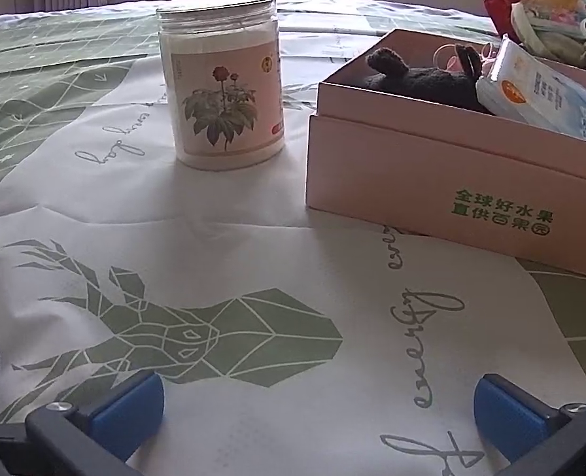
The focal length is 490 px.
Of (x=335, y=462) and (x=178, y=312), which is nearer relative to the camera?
(x=335, y=462)

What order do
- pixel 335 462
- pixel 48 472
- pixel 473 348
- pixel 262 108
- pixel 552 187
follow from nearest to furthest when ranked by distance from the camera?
pixel 48 472 < pixel 335 462 < pixel 473 348 < pixel 552 187 < pixel 262 108

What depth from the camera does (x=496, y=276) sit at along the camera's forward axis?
0.203 metres

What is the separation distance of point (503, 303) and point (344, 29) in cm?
63.2

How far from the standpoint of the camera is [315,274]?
20.4 centimetres

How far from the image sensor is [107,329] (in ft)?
0.572

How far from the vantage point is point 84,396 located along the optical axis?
0.146 m

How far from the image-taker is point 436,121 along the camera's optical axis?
20.4cm

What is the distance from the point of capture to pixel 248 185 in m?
0.273

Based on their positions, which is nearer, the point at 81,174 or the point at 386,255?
the point at 386,255

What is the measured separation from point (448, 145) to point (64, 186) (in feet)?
0.711

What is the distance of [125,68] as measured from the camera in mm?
488

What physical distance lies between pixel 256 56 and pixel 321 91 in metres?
0.068

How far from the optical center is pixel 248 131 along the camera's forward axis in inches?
11.16

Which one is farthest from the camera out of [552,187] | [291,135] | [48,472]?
[291,135]

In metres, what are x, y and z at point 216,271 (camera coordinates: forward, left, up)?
(0.206, 0.033, -0.014)

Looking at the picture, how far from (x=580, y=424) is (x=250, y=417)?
0.322 feet

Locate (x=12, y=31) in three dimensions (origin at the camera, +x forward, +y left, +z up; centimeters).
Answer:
(88.6, 62.6, 46.5)

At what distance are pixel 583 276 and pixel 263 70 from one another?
0.678 ft

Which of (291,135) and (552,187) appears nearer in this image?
(552,187)

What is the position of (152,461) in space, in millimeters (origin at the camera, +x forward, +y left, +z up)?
(128, 42, -65)

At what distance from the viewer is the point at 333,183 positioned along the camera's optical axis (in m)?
0.238

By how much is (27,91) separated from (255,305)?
408 mm
